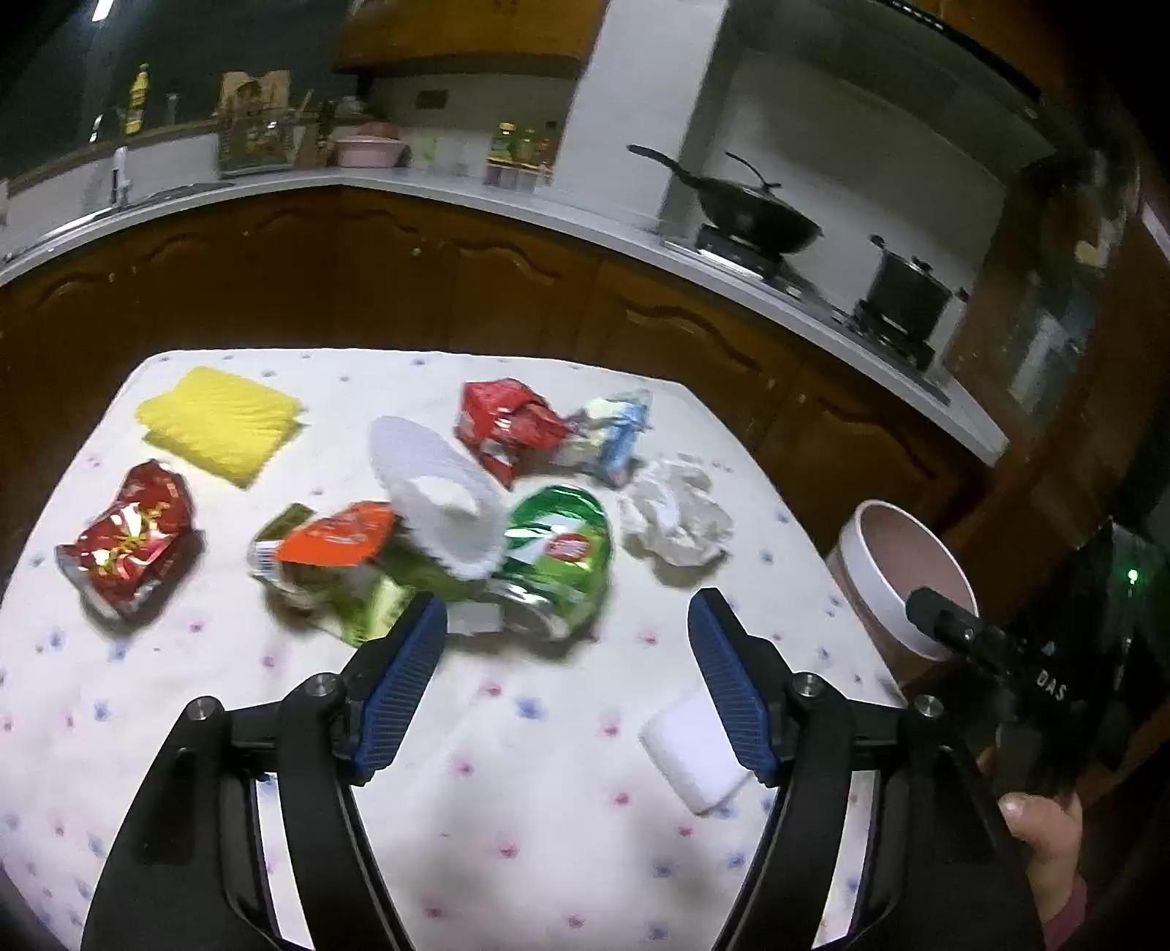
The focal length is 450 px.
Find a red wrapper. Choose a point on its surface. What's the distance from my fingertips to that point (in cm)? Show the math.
Where the fingertips would meet: at (562, 598), depth ≈ 13.1 cm
Red wrapper: at (505, 424), depth ≈ 32.0 cm
Forward = object depth − fingertip depth = 32.0 − 13.1 = 18.9 cm
Right of the fingertips ≈ -4.1 cm
Down from the fingertips ≈ -7.5 cm
Straight-line distance = √(forward² + right² + down²) = √(18.9² + (-4.1)² + (-7.5)²) = 20.7 cm
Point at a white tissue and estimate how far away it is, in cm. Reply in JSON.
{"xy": [667, 506], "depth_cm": 28.4}
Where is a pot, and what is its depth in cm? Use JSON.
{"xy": [745, 213], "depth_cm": 83.2}
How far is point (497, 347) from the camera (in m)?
1.06
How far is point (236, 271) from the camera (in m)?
0.90
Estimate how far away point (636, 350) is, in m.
0.91
